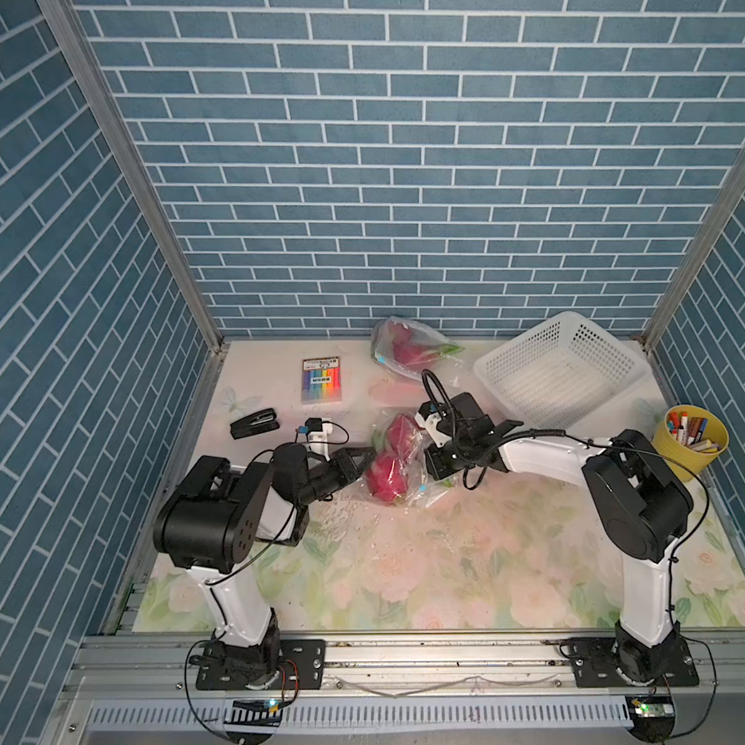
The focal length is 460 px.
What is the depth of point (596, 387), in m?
1.135
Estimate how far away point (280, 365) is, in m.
1.188
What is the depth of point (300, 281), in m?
1.129
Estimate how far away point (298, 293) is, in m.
1.160
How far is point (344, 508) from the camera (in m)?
0.927
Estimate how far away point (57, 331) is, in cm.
72.0
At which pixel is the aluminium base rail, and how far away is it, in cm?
(389, 691), 73.3 cm
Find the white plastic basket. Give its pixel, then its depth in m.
(562, 369), 1.171 m
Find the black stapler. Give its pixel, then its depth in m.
(263, 421), 1.043 m
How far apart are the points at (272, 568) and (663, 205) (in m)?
1.086
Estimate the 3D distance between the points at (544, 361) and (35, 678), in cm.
113.4
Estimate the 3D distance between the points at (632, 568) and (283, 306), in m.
0.968
